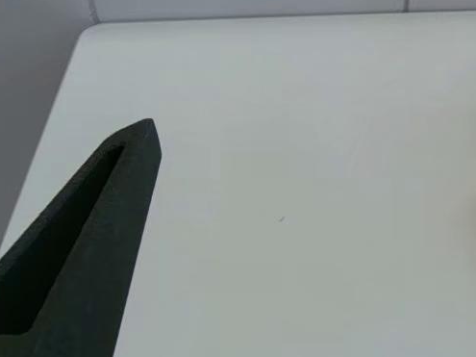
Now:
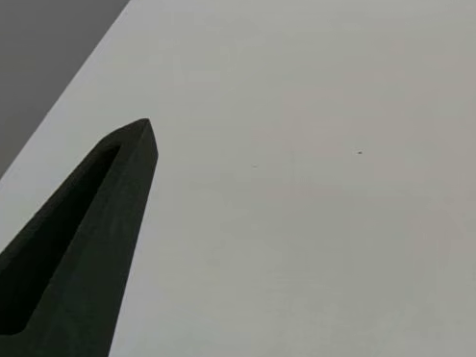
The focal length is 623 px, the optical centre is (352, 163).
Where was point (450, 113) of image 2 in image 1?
[352, 168]
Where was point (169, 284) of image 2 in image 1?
out of view
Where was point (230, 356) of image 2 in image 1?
out of view
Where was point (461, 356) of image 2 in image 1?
out of view
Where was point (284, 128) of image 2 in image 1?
[215, 204]
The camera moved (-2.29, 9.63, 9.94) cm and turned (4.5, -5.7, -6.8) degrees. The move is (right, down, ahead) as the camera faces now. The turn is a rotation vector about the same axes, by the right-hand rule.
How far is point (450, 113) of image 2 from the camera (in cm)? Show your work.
Match in image 1: (352, 168)
Lens distortion: small
Without the rotation = (352, 168) rotated by (-4.5, 5.7, 6.8) degrees = (411, 221)
Parallax in y = 221 − 113 = 108 px
Pixels from centre = 221 − 163 = 58 px
Depth = (focal length × move down − pixels from centre × move ahead) ÷ parallax = (623 × 9.63 − 58 × 9.94) ÷ 108 = (5999.49 − 576.52) ÷ 108 = 5422.97 ÷ 108 = 50.2 cm
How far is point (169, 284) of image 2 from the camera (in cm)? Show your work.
Match in image 1: out of view, so can't triangulate
Estimated depth ≈ 35.3 cm
